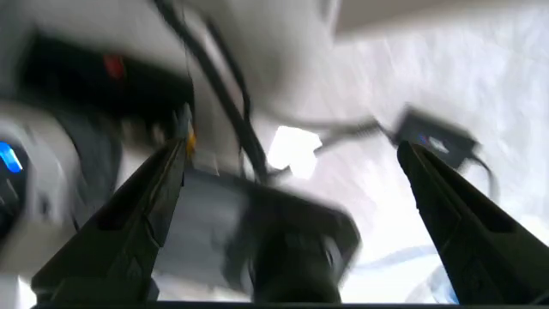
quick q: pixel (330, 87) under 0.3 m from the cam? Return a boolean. false
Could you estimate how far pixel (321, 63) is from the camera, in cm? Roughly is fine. about 70 cm
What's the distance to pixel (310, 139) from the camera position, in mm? about 768 mm
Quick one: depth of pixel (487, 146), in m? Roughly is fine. about 0.77 m
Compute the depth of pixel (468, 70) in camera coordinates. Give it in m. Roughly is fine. about 0.71 m
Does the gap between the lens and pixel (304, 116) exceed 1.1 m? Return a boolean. false
